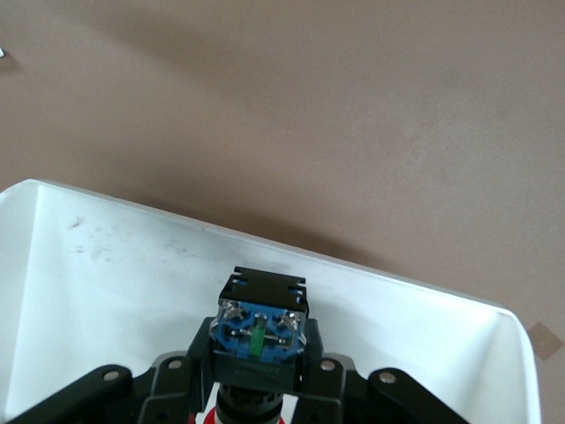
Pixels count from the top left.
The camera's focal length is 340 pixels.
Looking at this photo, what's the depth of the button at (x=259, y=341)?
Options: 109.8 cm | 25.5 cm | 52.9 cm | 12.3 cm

12.3 cm

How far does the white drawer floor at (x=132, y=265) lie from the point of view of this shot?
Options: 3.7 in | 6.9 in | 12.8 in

6.9 in

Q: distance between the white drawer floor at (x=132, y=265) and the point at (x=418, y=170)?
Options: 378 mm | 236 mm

236 mm

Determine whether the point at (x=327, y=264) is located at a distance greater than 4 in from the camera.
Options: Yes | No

Yes

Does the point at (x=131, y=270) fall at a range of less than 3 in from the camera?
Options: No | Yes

No

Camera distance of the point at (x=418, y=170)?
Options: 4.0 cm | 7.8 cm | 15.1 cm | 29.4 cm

29.4 cm

